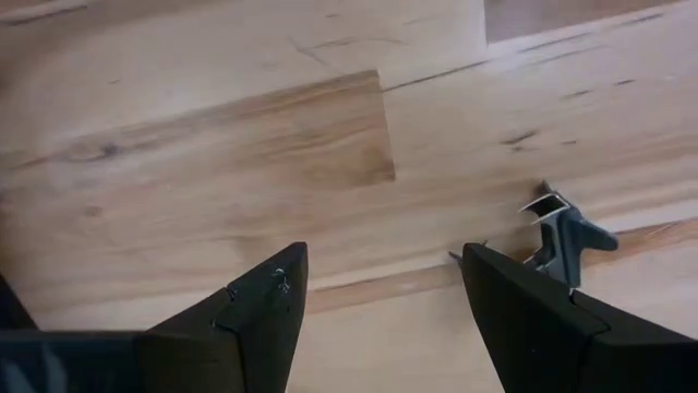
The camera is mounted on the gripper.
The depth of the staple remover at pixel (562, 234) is 13 centimeters.
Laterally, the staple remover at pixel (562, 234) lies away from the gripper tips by 7 centimeters to the right.
